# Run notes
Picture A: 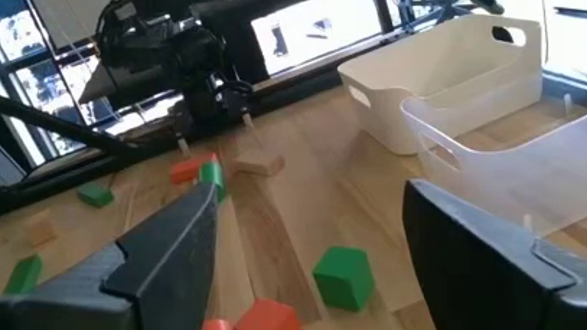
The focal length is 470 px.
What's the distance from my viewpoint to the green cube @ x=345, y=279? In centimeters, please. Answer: From the look of it, the green cube @ x=345, y=279 is 31.5 cm from the camera.
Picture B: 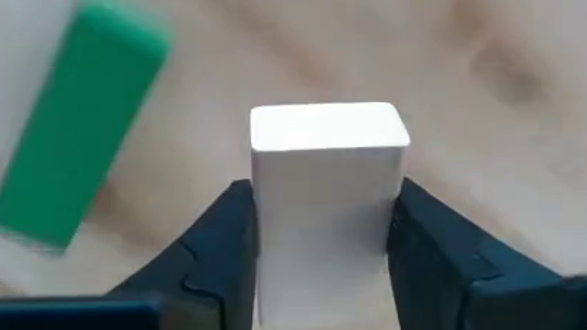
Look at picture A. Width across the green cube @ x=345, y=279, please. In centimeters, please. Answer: The green cube @ x=345, y=279 is approximately 4.6 cm in width.
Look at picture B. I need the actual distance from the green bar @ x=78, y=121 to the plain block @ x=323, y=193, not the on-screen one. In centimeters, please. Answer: The distance from the green bar @ x=78, y=121 to the plain block @ x=323, y=193 is 7.3 cm.
